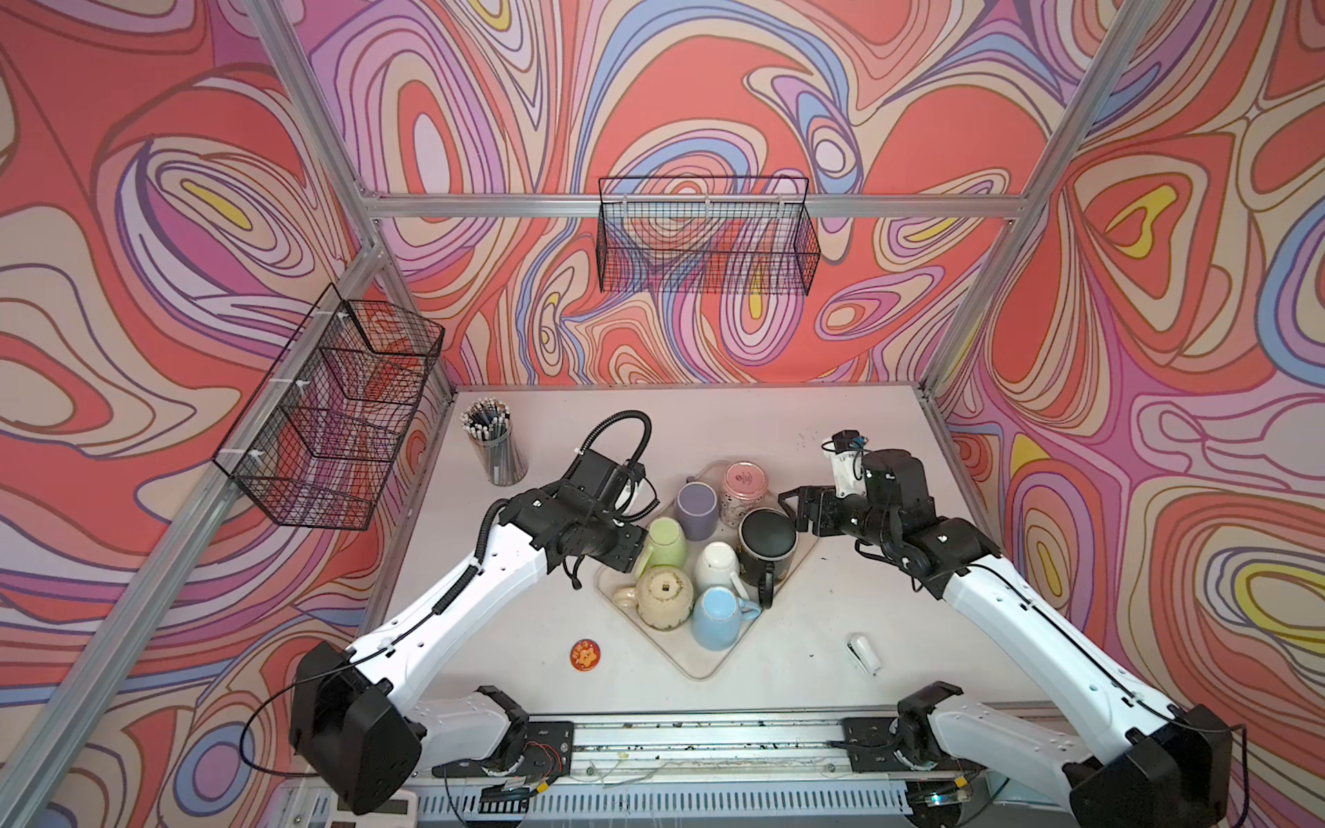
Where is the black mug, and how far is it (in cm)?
(765, 552), 82.6 cm
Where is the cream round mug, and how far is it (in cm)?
(662, 597), 80.5 cm
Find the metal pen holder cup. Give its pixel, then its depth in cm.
(503, 461), 100.8 cm
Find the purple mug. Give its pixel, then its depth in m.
(696, 502), 0.929 m
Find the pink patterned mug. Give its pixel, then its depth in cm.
(743, 484), 91.9 cm
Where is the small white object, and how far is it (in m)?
(858, 644), 0.819 m
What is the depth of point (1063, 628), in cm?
46.6
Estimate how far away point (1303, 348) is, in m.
0.530
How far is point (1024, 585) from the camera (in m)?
0.503
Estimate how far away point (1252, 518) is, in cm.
56.7
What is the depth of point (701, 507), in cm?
92.2
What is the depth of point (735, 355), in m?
1.208
